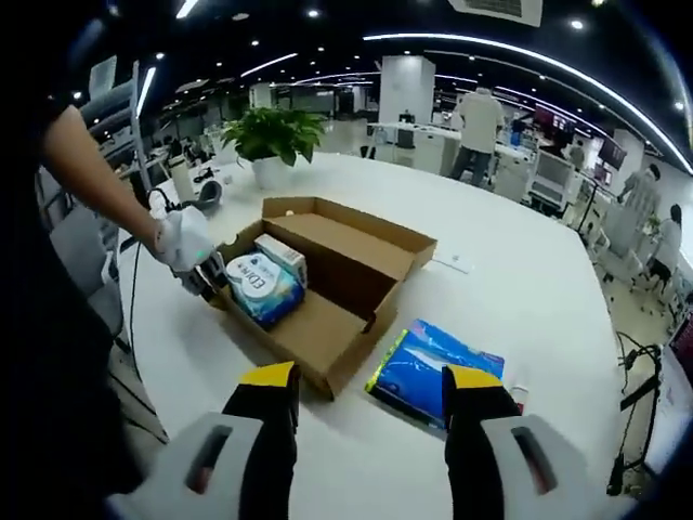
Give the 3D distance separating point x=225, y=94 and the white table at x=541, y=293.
about 721.1 centimeters
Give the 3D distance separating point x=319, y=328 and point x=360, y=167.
about 84.7 centimeters
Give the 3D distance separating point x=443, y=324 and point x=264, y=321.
about 27.4 centimeters
